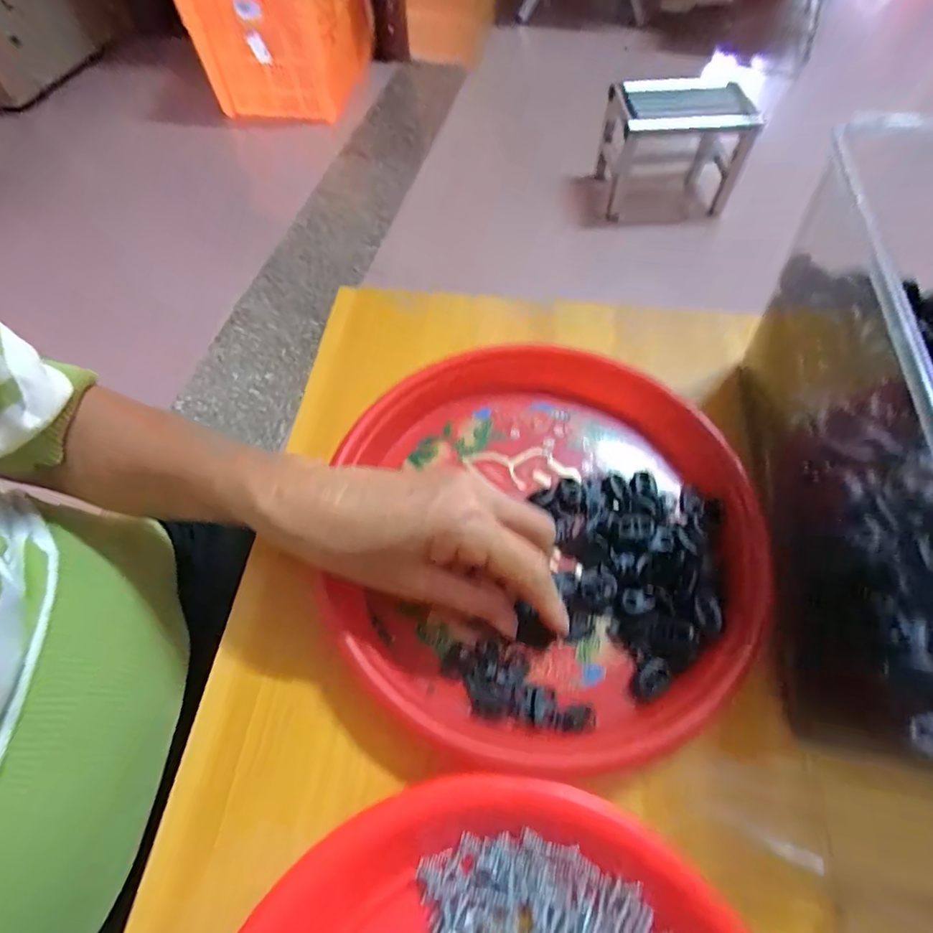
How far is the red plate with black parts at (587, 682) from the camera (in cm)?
27.9
